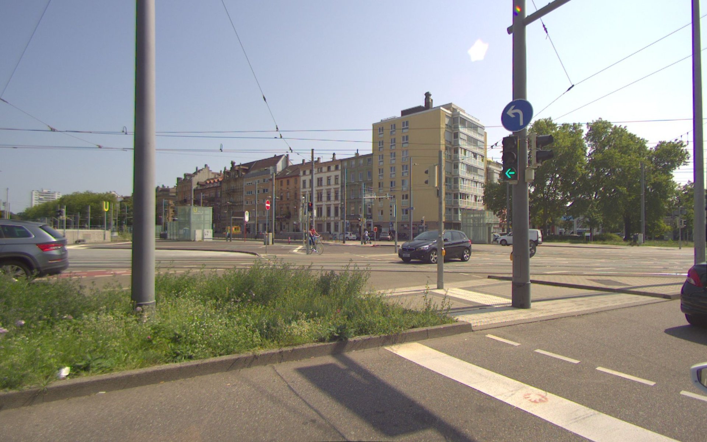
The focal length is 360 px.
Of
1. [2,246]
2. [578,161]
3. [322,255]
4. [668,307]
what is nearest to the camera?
[668,307]

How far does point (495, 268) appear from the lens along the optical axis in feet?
44.2

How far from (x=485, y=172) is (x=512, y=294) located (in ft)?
256

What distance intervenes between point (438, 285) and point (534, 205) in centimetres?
5793

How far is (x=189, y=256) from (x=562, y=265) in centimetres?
1738

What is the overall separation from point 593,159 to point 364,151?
4037cm

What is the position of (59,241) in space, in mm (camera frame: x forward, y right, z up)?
(8993, -7349, -418)

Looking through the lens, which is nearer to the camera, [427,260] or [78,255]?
[78,255]

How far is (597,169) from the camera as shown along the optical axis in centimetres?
6269

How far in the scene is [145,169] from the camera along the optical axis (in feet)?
16.4

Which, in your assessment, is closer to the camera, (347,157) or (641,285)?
(641,285)

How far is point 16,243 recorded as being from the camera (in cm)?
850

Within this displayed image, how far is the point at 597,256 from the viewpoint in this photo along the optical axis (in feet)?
65.7

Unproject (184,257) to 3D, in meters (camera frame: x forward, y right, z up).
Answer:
(17.61, -8.36, -1.58)

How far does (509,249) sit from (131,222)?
6.43m

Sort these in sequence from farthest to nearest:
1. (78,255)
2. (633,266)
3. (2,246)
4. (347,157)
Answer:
1. (347,157)
2. (633,266)
3. (78,255)
4. (2,246)

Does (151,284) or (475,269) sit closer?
(151,284)

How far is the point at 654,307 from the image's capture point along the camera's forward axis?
7.00 meters

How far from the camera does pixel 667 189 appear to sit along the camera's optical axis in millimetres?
59644

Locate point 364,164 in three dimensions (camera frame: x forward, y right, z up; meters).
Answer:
(75.99, 1.73, 11.97)

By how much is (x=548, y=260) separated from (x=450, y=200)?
5135cm

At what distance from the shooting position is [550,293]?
26.8 feet

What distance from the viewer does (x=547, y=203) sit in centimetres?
5922
